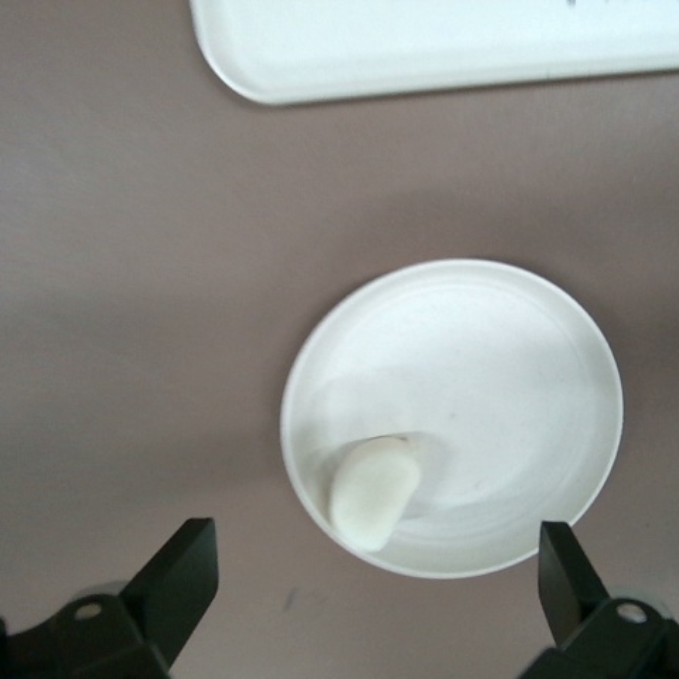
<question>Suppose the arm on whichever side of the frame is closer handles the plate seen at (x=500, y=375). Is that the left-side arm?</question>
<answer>no</answer>
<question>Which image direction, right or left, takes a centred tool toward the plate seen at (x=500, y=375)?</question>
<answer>right</answer>
